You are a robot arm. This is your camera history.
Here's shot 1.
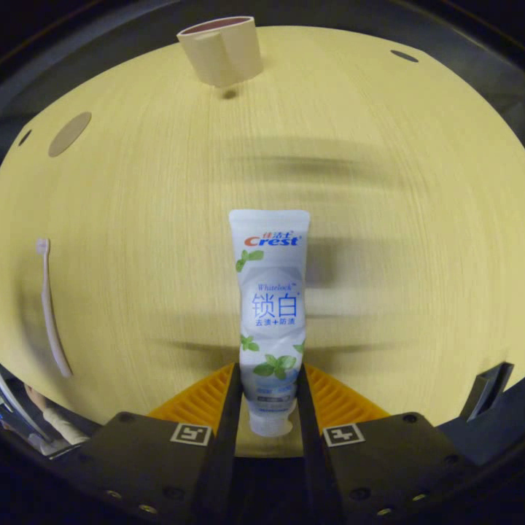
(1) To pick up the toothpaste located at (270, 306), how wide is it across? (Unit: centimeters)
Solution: 3.2
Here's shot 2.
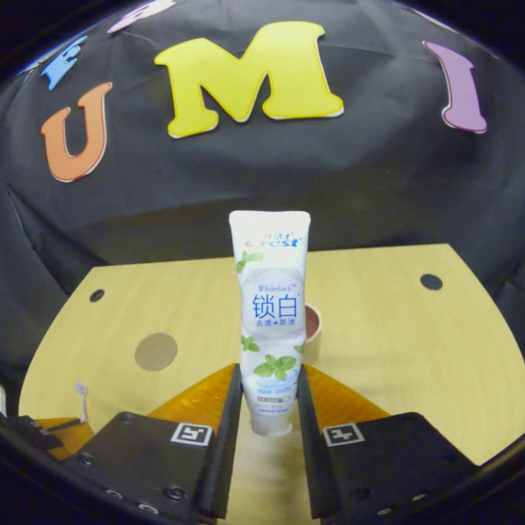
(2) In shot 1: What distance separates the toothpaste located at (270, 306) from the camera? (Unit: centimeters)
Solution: 11.6
